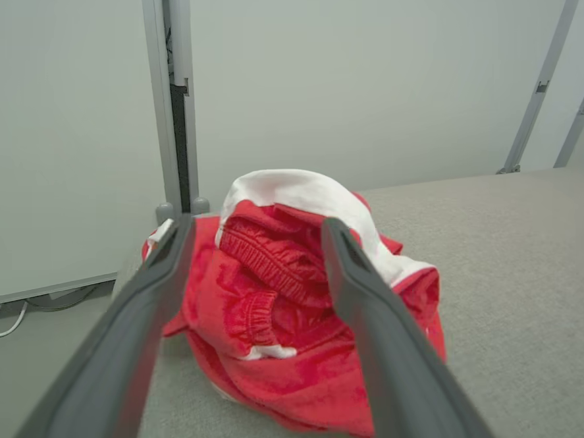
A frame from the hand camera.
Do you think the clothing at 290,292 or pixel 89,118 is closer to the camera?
The clothing at 290,292
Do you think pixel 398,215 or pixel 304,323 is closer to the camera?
Pixel 304,323
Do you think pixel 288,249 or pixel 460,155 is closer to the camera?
Pixel 288,249
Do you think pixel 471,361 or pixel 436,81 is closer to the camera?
Pixel 471,361
